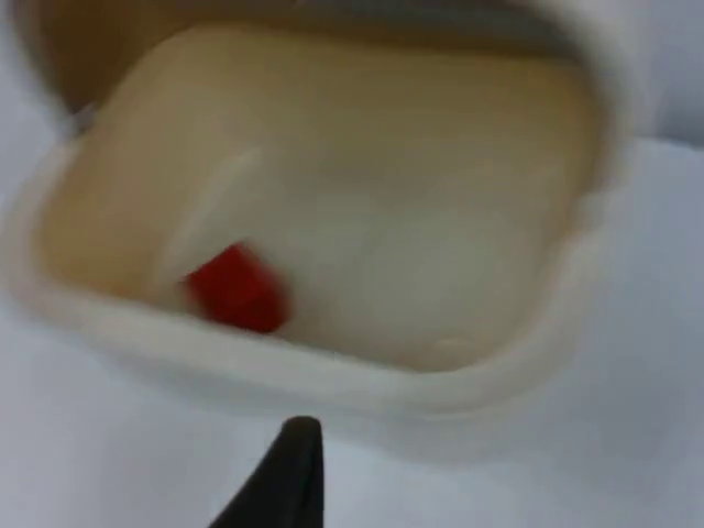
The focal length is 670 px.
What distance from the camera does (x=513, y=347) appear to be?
309 millimetres

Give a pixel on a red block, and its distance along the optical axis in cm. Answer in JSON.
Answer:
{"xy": [232, 288], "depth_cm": 46.3}

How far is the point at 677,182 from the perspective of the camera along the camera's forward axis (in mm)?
501

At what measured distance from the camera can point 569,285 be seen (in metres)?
0.315

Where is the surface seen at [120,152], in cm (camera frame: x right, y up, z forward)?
(-15.7, 8.9, 46.0)

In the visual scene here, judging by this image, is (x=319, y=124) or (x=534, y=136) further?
(x=319, y=124)

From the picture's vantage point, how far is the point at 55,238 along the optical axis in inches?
16.34

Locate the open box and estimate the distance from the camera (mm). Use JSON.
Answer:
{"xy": [329, 364], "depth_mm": 325}

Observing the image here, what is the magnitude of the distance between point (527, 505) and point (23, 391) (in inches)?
14.15

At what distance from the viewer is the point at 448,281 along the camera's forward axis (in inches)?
19.19

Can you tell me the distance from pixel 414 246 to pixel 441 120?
95mm

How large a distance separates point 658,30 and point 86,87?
39.8 cm

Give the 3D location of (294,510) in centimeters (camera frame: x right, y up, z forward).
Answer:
(-0.7, -2.8, 8.3)

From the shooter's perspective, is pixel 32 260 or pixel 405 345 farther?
pixel 405 345

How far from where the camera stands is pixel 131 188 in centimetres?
47.9

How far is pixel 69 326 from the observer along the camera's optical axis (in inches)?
14.52

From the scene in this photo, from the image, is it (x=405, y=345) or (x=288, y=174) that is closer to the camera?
(x=405, y=345)

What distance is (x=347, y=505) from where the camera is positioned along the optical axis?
0.417 metres

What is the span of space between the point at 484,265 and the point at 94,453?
302 millimetres
